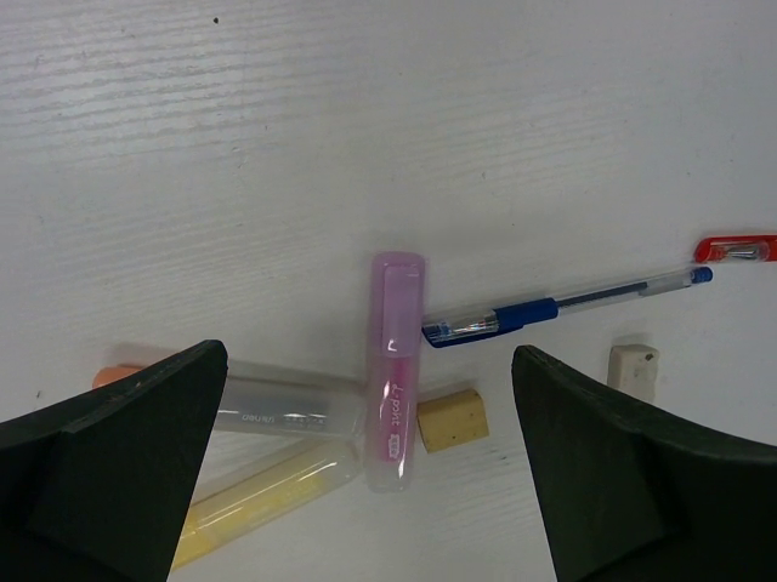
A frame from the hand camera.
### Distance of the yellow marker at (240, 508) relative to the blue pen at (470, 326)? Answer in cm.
~14.1 cm.

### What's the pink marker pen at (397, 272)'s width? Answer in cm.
~2.3 cm.

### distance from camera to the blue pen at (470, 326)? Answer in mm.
~223 mm.

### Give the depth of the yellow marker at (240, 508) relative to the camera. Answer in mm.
~227 mm.

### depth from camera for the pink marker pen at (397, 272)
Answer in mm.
~213 mm.

